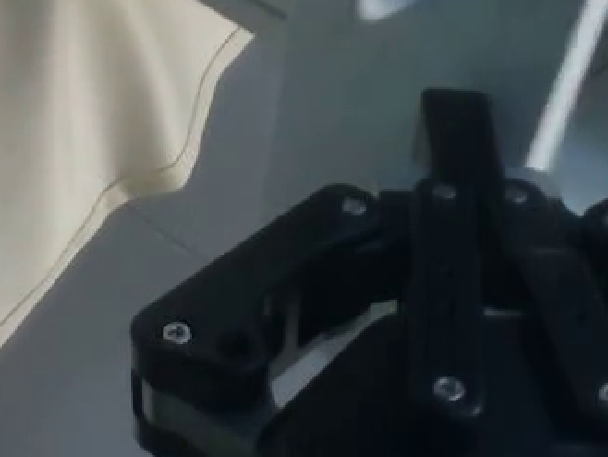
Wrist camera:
Input: i need the depth for the spot at pixel (194, 37)
Use m.
Output: Roughly 0.688 metres
Input: Guess how far the spot at pixel (61, 23) is from the lens. Use m.
Output: Roughly 0.588 metres
Input: How far back from the lens is the spot at pixel (47, 396) in m?
Output: Roughly 1.395 metres
Input: How far is the spot at pixel (158, 43) from me, looking through this camera in m?
Output: Roughly 0.655 metres
Input: Report the point-to-point distance between the spot at pixel (61, 23) and the spot at pixel (150, 61). Use m.
Output: Roughly 0.078 metres
Input: What depth does the camera see the spot at pixel (150, 61) at in m?
Output: Roughly 0.657 metres
Input: Does the gap between the lens and the spot at pixel (183, 74) exceed 0.33 metres? Yes or no?
Output: Yes
